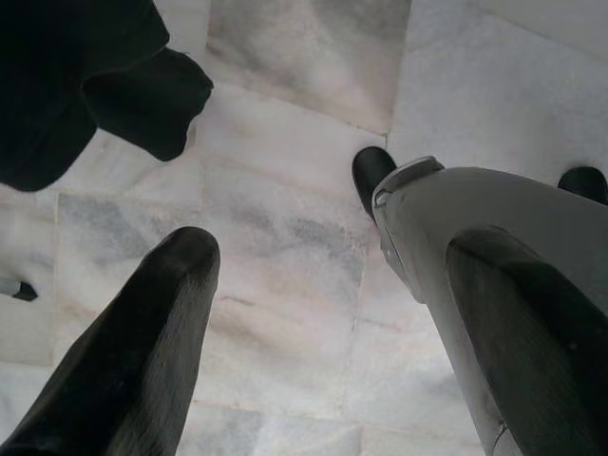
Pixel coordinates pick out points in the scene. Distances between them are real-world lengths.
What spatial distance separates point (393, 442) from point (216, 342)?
353mm

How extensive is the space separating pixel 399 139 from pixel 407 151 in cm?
2.2

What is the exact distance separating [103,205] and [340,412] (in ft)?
1.76

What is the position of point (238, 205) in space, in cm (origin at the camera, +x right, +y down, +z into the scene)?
(-10.4, -4.1, 60.6)

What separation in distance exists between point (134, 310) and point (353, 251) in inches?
21.72

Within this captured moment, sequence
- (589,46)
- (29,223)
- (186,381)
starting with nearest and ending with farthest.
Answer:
(186,381)
(589,46)
(29,223)

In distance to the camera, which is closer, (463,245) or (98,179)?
(463,245)

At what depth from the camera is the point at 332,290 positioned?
2.031ft

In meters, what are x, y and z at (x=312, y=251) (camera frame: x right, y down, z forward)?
(0.013, 0.032, 0.611)

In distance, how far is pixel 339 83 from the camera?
1.843 ft

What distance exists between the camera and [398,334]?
0.62 m

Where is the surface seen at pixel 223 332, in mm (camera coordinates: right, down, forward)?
(-136, 172, 642)

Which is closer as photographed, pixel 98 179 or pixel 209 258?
pixel 209 258

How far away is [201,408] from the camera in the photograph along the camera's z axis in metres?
0.67

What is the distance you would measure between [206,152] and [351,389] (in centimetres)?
46.1

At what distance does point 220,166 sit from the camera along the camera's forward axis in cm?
59.7

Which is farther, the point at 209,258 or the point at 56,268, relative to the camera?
the point at 56,268

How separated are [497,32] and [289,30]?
30.0 centimetres

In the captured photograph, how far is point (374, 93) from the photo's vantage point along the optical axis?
0.56 m

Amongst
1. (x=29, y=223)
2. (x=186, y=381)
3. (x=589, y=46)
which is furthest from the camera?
(x=29, y=223)

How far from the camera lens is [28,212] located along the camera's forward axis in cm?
63.6

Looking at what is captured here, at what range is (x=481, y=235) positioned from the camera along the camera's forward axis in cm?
9.4

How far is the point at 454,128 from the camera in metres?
0.56
